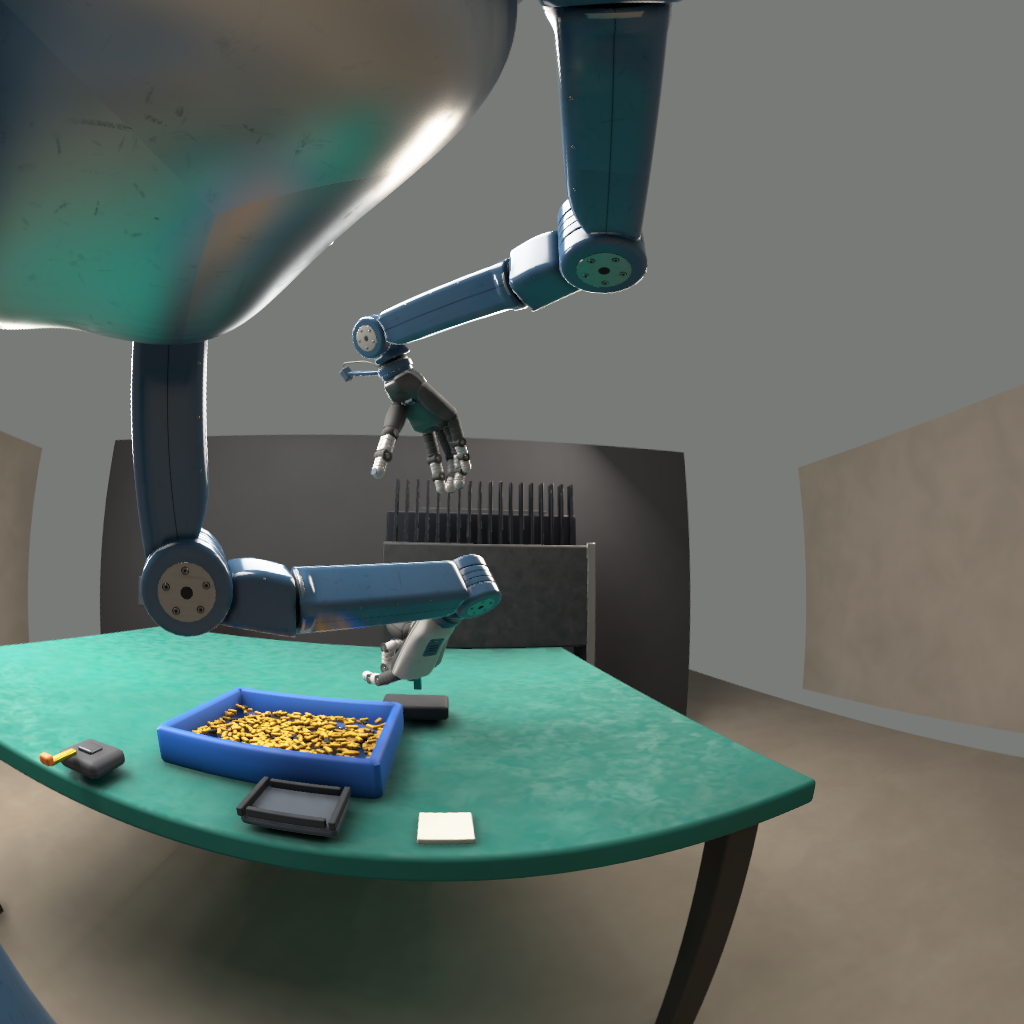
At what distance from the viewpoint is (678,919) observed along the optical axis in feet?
2.64

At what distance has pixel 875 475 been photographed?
237.7 cm

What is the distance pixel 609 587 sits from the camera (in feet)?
7.97

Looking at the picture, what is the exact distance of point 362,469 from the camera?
7.607ft

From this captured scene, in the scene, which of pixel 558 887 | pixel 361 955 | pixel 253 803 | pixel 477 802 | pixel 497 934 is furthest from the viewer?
pixel 558 887

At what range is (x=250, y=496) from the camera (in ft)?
7.20

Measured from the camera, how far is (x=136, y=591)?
1.98m

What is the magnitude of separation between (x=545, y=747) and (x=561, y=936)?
2.469 ft

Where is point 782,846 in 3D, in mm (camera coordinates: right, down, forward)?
(971, 1201, 1039)

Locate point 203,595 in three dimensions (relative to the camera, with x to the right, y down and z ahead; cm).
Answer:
(-33.7, 9.1, 39.3)

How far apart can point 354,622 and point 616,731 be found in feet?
1.79

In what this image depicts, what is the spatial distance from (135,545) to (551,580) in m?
2.52

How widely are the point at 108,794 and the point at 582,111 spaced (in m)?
0.90

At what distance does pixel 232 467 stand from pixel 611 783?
2514 millimetres

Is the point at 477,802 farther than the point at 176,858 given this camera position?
No

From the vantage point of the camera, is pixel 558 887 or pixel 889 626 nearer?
pixel 558 887

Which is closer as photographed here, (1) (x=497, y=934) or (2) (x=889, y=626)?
(1) (x=497, y=934)

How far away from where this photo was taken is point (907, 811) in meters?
0.93

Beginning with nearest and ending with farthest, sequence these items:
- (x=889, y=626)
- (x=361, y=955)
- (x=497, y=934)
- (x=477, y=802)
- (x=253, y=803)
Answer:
(x=253, y=803), (x=477, y=802), (x=361, y=955), (x=497, y=934), (x=889, y=626)

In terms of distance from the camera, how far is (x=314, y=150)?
0.360 ft

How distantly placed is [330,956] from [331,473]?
7.215 ft

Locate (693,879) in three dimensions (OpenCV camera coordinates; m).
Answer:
(0.588, 1.191, 0.986)

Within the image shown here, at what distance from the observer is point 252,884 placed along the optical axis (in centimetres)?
84.5
